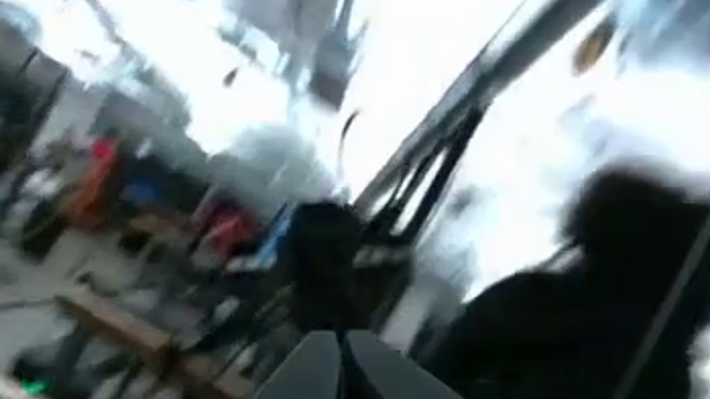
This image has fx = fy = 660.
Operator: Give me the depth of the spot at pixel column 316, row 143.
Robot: Roughly 5.48 metres from the viewpoint.
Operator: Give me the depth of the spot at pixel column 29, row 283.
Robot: Roughly 4.94 metres from the viewpoint.
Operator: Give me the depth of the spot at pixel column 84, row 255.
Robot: Roughly 5.24 metres from the viewpoint.
